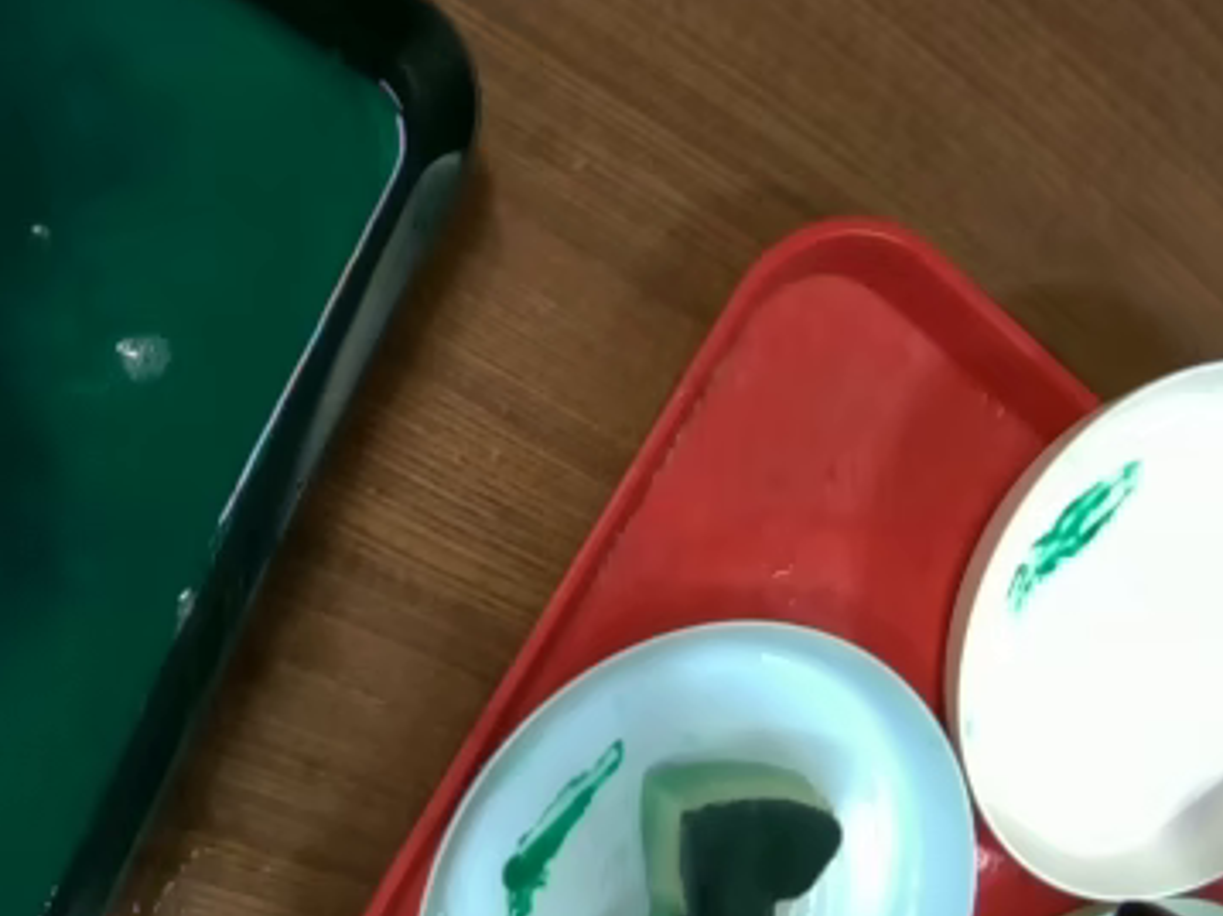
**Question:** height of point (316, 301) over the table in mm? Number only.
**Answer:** 0

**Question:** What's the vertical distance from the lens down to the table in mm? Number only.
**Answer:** 292

